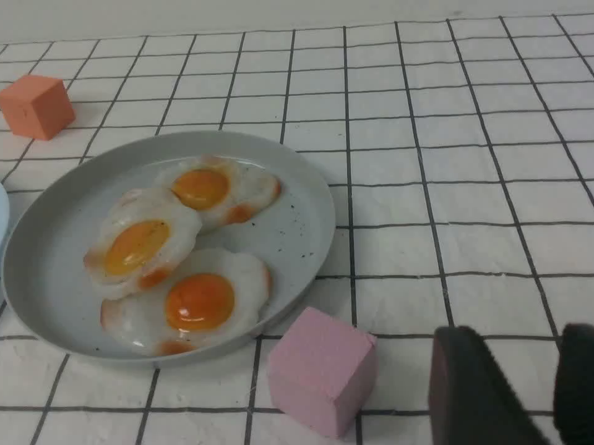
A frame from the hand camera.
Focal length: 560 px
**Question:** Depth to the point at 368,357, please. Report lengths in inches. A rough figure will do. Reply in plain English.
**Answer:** The distance from the camera to the point at 368,357 is 9in.

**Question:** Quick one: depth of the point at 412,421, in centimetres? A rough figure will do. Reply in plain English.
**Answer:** Measured from the camera, the point at 412,421 is 24cm away.

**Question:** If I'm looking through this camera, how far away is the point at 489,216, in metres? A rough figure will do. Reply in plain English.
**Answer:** The estimated depth of the point at 489,216 from the camera is 0.33m.

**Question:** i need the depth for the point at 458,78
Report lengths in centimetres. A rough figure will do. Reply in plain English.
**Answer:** Relative to the camera, the point at 458,78 sits at a depth of 46cm.

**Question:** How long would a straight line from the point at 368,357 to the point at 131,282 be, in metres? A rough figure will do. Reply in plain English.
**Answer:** Taking depth into account, the point at 368,357 and the point at 131,282 are 0.13m apart.

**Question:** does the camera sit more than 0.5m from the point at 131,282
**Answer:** No.

